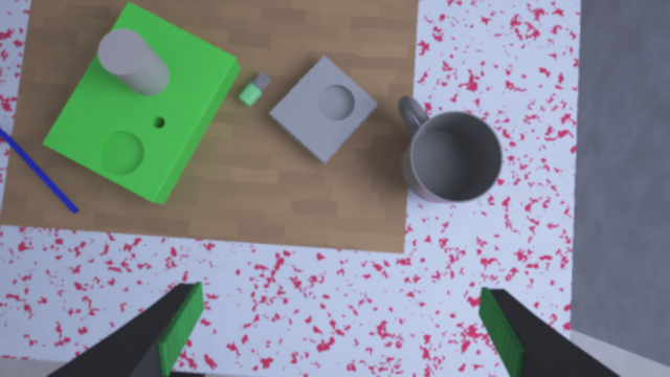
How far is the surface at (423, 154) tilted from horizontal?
0 degrees.
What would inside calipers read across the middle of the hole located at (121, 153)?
39 millimetres.
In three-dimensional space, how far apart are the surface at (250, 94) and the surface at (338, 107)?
83 millimetres.
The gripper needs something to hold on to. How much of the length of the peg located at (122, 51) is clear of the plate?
56 millimetres.
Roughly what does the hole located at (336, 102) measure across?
34 millimetres.
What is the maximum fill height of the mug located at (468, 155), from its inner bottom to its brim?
55 millimetres.
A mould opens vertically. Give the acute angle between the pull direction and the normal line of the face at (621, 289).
90 degrees.
